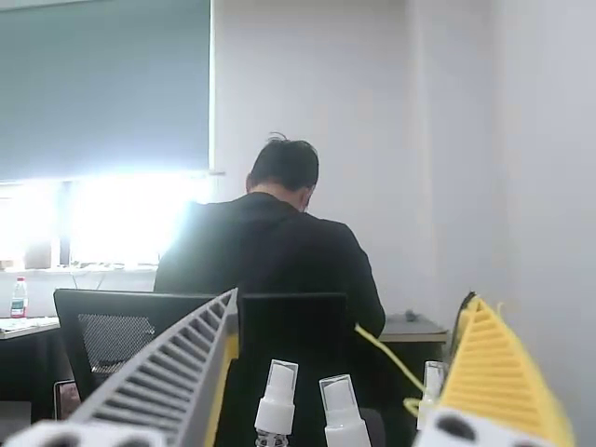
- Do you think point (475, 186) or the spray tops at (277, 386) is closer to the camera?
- The spray tops at (277, 386)
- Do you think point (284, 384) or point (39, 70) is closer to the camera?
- Point (284, 384)
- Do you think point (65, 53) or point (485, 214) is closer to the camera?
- Point (485, 214)
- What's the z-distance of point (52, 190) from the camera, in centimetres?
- About 252 cm
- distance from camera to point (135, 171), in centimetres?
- About 245 cm
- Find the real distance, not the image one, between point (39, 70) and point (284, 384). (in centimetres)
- About 305 cm
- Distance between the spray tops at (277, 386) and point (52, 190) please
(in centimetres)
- About 266 cm
